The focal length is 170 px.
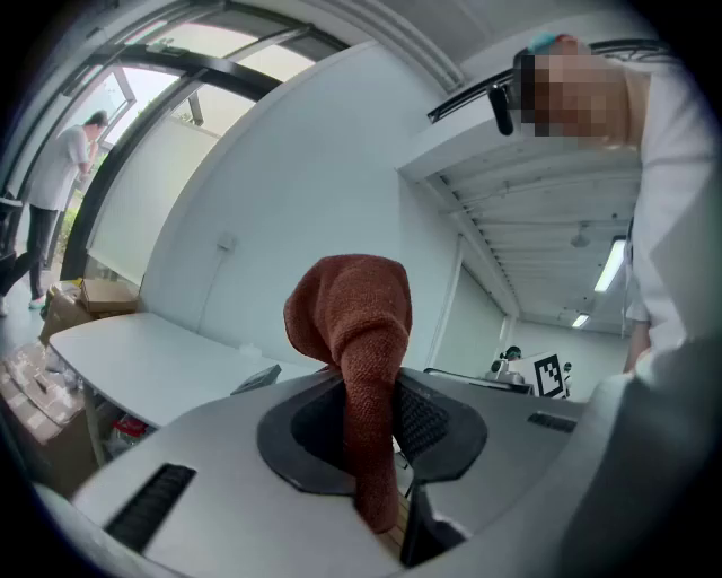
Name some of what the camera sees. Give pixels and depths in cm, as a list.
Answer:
- cloth (351, 305): 9.6 cm

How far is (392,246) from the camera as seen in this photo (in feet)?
4.26

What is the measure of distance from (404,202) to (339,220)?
0.66 m

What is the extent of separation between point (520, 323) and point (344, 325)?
6.26 metres

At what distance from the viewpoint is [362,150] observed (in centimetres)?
108.5

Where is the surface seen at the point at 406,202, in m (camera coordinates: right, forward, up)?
(0.372, 1.354, 0.730)

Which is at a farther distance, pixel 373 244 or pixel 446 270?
pixel 446 270

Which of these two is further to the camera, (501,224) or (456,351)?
(456,351)

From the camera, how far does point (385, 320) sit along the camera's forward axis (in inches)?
3.52

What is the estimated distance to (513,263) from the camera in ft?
7.29

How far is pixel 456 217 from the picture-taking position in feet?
5.36

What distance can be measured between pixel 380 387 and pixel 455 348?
2.88 meters

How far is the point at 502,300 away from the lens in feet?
10.63

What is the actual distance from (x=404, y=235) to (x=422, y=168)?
23.00 inches

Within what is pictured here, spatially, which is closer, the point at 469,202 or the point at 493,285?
the point at 469,202

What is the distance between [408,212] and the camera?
1379 millimetres

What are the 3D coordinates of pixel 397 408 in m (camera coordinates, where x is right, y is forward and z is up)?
(0.019, 0.084, -0.068)

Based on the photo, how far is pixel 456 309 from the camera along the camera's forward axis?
231.8cm
